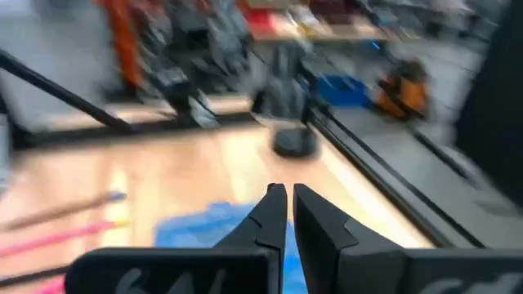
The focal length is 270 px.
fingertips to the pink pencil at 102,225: 44.2 cm.
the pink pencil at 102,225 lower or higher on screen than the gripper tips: Lower.
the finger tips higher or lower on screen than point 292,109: Lower.
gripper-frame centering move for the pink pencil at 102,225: 27.7 cm to the left; 21.9 cm down.
